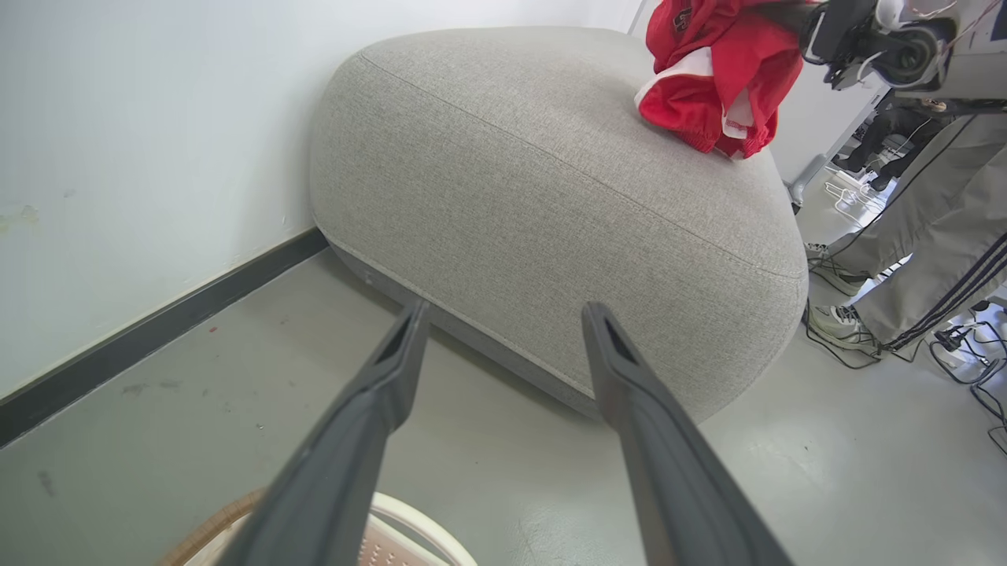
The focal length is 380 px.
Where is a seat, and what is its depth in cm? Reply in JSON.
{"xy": [551, 196], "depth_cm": 34.8}
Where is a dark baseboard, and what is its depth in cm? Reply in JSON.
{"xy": [157, 331], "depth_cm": 40.1}
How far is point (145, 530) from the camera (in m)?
0.314
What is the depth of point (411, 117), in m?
0.358
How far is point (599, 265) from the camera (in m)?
0.355
